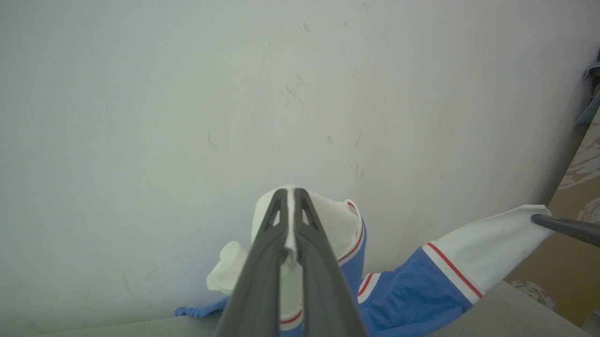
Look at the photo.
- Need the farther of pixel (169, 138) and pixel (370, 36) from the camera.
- pixel (370, 36)
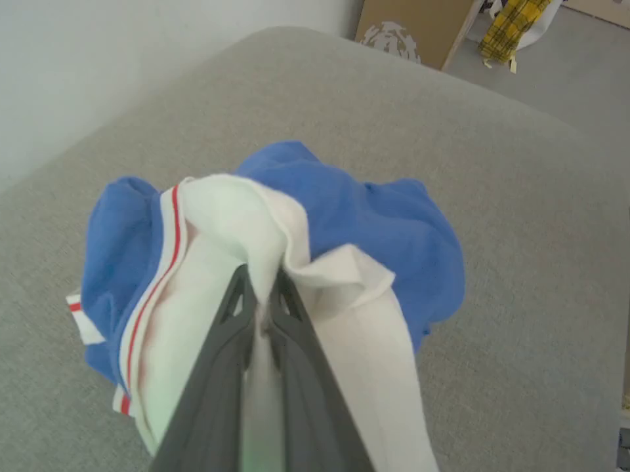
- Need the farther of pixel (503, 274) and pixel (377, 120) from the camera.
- pixel (377, 120)
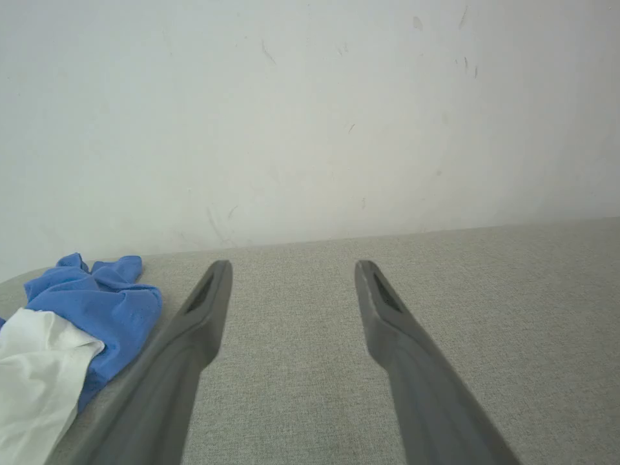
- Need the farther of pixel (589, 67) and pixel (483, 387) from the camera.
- pixel (589, 67)
